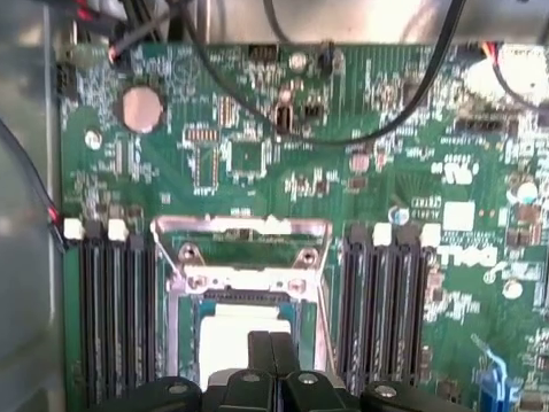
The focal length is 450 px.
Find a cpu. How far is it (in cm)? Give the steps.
Pixel: (225, 336)
Edges: (198, 362), (267, 306)
Span in the image = sqrt((267 - 198)^2 + (362 - 306)^2) = 89 px
Physical span: about 4.2 cm
Depth = focal length * physical span / span in the image = 450 * 4.2 / 89 = 21.2 cm
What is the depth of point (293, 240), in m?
0.212
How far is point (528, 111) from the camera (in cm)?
19.6
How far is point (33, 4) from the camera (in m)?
0.192
